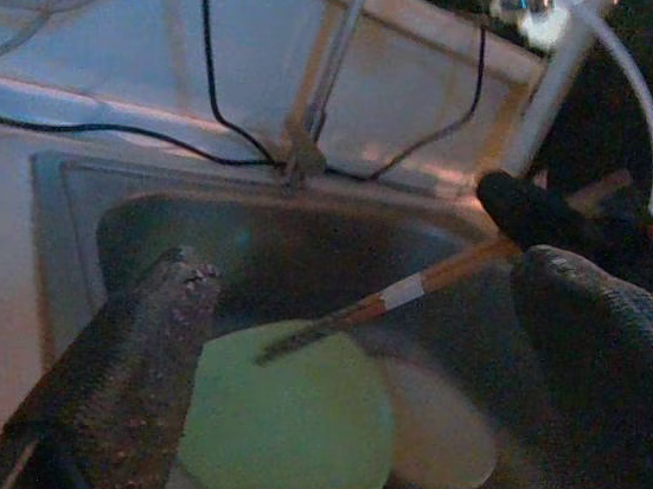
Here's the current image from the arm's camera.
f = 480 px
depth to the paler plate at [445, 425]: 51 cm
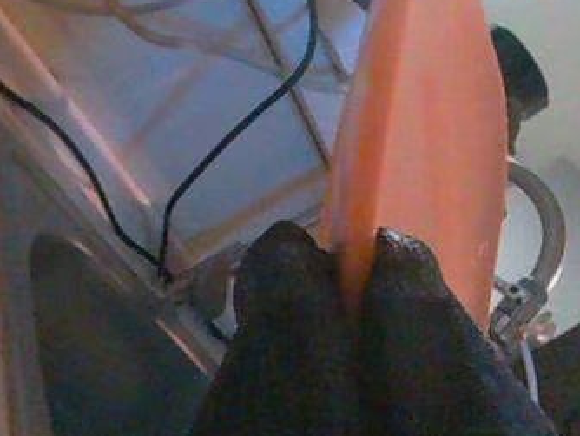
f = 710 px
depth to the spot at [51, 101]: 54 cm
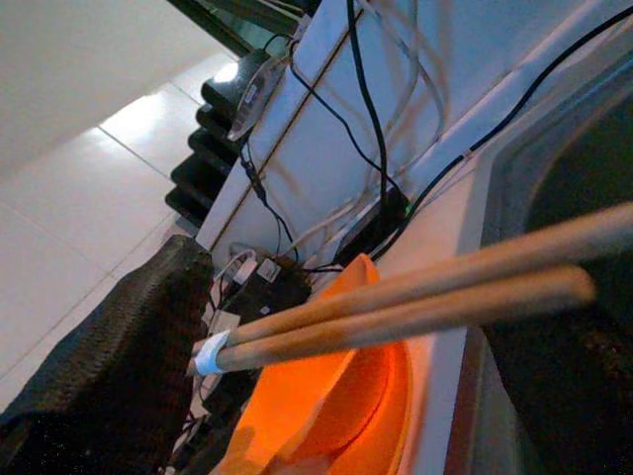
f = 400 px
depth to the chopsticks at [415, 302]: 7 cm
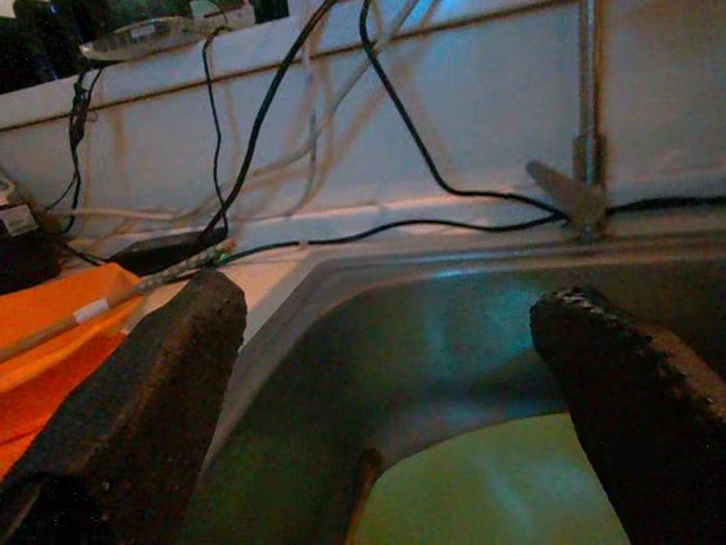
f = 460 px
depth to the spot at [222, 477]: 24 cm
